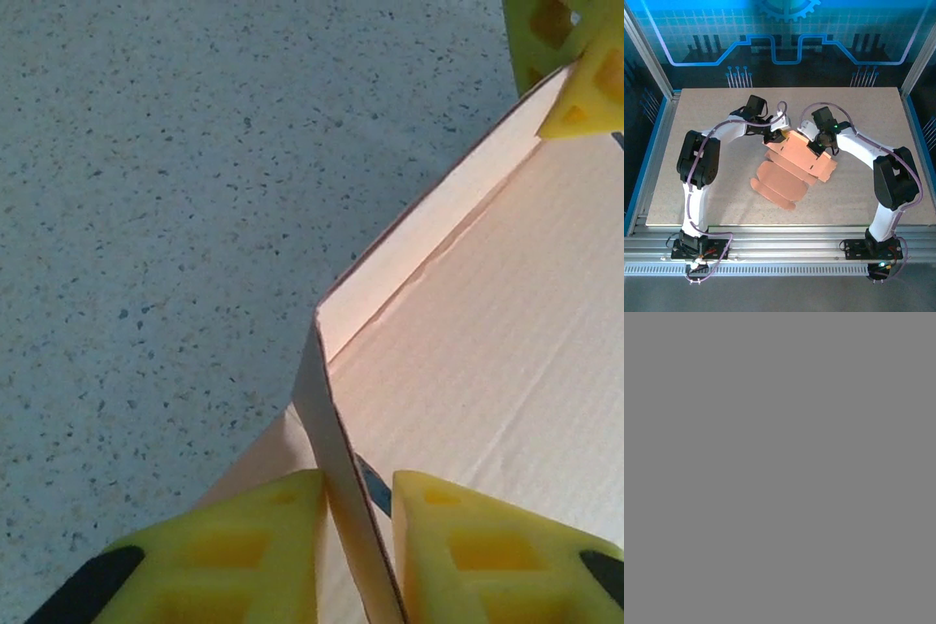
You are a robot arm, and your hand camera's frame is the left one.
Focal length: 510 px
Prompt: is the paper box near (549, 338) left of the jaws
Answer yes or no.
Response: no

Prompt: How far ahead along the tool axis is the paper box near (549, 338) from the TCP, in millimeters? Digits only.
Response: 91

